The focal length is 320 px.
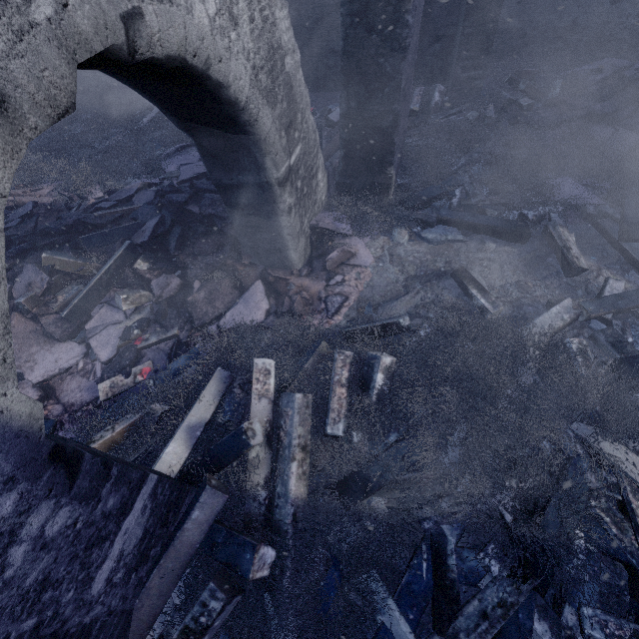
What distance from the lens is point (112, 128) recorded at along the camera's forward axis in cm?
762

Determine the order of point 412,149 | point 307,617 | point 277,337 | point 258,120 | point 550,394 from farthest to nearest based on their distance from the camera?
point 412,149 > point 277,337 > point 550,394 > point 258,120 > point 307,617

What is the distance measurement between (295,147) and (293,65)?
0.75 m

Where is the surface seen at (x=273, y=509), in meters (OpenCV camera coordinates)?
(-0.40, 1.64, 2.76)

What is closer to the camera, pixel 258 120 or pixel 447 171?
pixel 258 120

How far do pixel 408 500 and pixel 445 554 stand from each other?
0.45m

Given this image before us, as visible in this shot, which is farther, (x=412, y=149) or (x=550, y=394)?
(x=412, y=149)

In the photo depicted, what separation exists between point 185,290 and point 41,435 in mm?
3341

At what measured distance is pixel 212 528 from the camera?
264 centimetres

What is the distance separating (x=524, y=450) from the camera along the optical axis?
2.91 m

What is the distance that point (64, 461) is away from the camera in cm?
168

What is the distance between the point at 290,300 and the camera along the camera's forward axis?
430cm

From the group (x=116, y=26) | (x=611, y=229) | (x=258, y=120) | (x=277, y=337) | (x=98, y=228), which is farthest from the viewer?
(x=98, y=228)

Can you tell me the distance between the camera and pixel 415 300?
4.15 metres

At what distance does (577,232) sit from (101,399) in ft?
21.9

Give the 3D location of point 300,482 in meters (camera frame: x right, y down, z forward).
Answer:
(-0.17, 1.43, 2.79)

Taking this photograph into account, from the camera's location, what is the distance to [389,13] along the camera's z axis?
3715 millimetres

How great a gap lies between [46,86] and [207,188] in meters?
4.03

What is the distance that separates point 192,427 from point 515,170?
5651 mm

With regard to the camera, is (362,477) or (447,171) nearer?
(362,477)

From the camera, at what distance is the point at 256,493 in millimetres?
2811

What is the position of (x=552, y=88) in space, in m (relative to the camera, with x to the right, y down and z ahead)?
(4.56, -4.52, 6.25)

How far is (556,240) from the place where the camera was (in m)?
4.27
